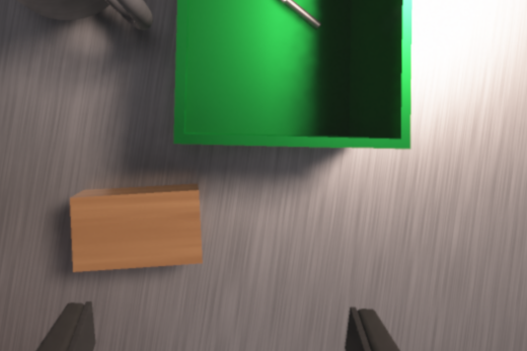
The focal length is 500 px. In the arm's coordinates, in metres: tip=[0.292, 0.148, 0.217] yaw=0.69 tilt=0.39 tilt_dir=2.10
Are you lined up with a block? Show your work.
Block: pixel (136, 227)
Where the gripper would land: (202, 209)
Offset right in the image ~ -0.036 m
Offset up in the image ~ -0.005 m
Image right, in the arm's axes = (cos(yaw), sin(yaw)) = (cos(0.69), sin(0.69)) = (0.771, 0.637)
Image up, in the arm's axes = (-sin(yaw), cos(yaw)) = (-0.637, 0.771)
Move = offset right * image right + offset up * image up = -0.036 * (0.771, 0.637) + (-0.005) * (-0.637, 0.771) = (-0.025, -0.027) m
Target = tip + move = (0.292, 0.148) + (-0.025, -0.027) = (0.267, 0.121) m
Distance to move = sqrt((-0.025)**2 + (-0.027)**2) = 0.037 m
Lined up (within 0.02 m)? 0.037 >= 0.02, so no
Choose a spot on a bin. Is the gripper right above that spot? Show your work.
Bin: pixel (265, 44)
Where the gripper would land: (202, 209)
Offset right in the image ~ 0.037 m
Offset up in the image ~ 0.103 m
Image right, in the arm's axes = (cos(yaw), sin(yaw)) = (cos(0.69), sin(0.69)) = (0.771, 0.637)
Image up, in the arm's axes = (-sin(yaw), cos(yaw)) = (-0.637, 0.771)
Move = offset right * image right + offset up * image up = 0.037 * (0.771, 0.637) + 0.103 * (-0.637, 0.771) = (-0.037, 0.103) m
Target = tip + move = (0.292, 0.148) + (-0.037, 0.103) = (0.255, 0.251) m
Distance to move = sqrt((-0.037)**2 + 0.103**2) = 0.109 m
Lined up (within 0.02 m)? 0.109 >= 0.02, so no
